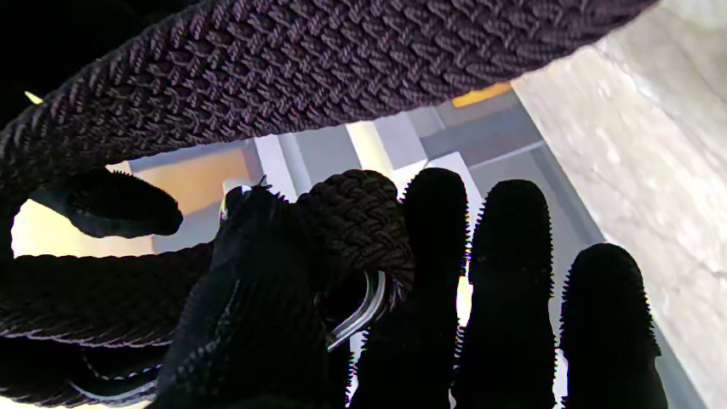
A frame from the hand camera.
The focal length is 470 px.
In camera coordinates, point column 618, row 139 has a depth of 31.7 centimetres.
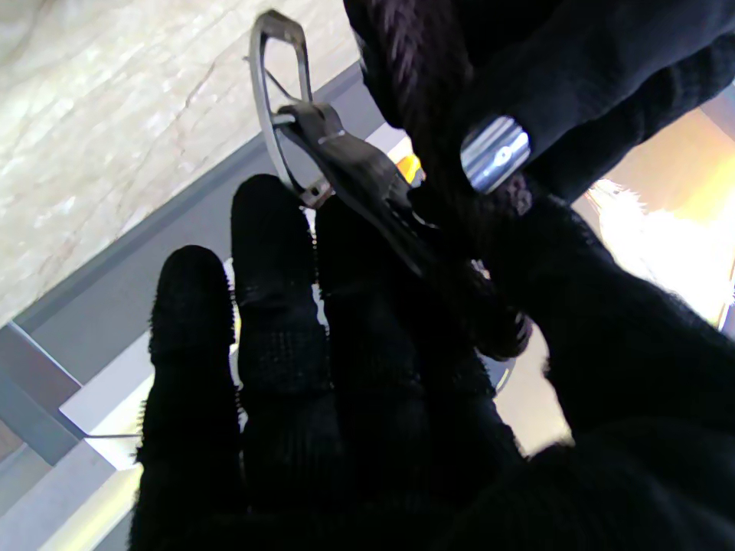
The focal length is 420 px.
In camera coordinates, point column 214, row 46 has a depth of 28.1 centimetres.
